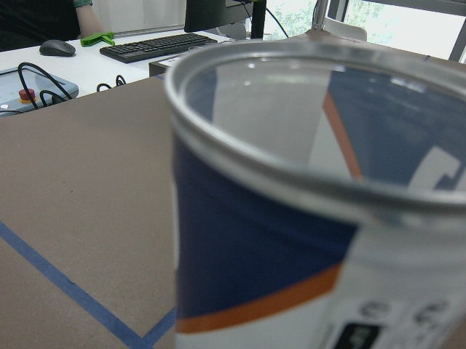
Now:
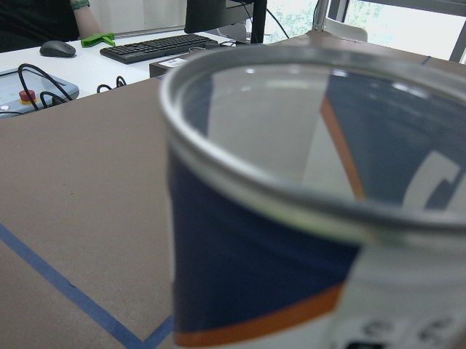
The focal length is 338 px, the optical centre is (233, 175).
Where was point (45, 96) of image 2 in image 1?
[45, 95]
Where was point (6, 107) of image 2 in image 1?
[6, 106]
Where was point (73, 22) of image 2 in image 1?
[74, 20]
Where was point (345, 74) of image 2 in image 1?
[343, 69]
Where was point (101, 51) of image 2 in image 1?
[101, 50]
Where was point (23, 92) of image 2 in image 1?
[23, 91]
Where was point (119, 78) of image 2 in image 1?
[118, 77]
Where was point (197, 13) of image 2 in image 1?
[197, 12]
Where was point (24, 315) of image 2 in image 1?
[23, 312]
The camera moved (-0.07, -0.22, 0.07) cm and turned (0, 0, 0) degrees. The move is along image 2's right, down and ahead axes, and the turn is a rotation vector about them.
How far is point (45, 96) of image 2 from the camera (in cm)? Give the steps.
Same point in image 1: (45, 95)
Lens distortion: small
With the camera's turn undone = (45, 95) rotated by (0, 0, 0) degrees = (45, 95)
Disparity in y = 95 - 96 = -1 px, too small to triangulate
Estimated depth ~ 61.8 cm
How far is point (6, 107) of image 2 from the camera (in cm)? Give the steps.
Same point in image 1: (6, 106)
Lens distortion: small
With the camera's turn undone = (6, 106) rotated by (0, 0, 0) degrees = (6, 106)
Disparity in y = 106 - 107 = -1 px, too small to triangulate
Estimated depth ~ 67.5 cm
